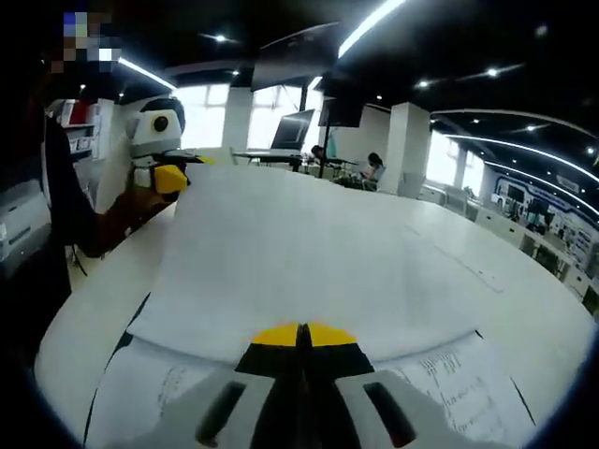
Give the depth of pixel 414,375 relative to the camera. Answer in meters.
0.094 m
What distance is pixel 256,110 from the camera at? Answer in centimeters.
389.5 cm
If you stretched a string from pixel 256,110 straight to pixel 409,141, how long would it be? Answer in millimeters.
3504 mm
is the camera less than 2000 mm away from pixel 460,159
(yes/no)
No
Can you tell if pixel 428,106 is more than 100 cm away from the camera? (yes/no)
Yes
